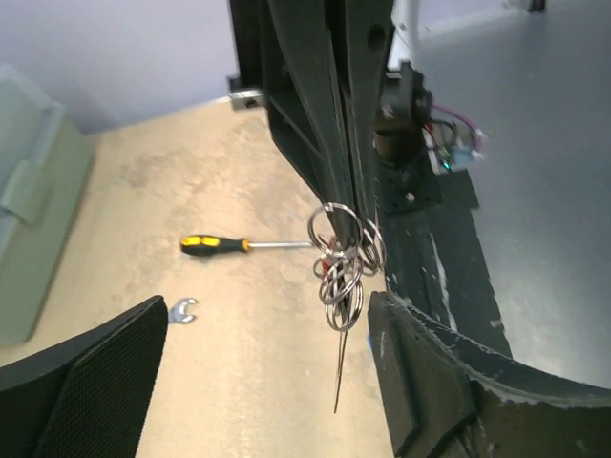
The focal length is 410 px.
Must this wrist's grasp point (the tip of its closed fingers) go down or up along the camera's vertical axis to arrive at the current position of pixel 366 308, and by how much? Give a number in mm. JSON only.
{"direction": "down", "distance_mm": 67}

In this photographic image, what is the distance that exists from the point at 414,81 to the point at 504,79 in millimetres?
238

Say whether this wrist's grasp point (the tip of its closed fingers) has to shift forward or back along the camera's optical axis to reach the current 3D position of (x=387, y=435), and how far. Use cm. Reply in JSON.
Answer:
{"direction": "forward", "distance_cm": 25.2}

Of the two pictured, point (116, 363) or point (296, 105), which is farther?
point (296, 105)

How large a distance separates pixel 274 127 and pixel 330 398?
0.33 metres

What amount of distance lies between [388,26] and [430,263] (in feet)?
1.21

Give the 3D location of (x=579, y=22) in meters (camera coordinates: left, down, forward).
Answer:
(-0.416, -0.313, 0.628)

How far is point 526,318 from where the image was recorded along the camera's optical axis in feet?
1.37

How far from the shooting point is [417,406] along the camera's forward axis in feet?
0.29

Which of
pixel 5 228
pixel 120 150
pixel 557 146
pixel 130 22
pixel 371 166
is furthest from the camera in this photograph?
pixel 120 150

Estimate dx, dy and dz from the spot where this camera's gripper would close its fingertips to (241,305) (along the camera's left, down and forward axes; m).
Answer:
(0.071, 0.073, 0.377)

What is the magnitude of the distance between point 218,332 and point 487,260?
0.33m

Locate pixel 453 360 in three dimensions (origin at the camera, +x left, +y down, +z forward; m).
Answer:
(-0.031, 0.027, 0.086)

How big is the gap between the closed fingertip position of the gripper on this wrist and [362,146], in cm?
6.8

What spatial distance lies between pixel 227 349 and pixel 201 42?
1.829 feet

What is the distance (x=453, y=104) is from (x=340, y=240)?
1.687 feet

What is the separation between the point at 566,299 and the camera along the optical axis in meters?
0.42

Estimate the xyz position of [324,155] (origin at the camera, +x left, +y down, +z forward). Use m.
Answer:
(-0.007, -0.029, 0.163)

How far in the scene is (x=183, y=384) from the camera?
486 mm

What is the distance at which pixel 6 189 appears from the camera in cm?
58.1

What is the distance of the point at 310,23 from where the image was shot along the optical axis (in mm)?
147

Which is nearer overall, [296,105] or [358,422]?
[296,105]

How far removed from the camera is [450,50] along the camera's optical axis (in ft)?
2.22

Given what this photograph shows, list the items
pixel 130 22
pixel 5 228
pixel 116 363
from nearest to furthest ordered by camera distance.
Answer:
pixel 116 363, pixel 5 228, pixel 130 22

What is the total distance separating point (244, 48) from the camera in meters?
0.19

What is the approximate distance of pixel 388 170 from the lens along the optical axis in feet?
1.83

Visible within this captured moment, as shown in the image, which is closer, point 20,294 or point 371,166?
point 371,166
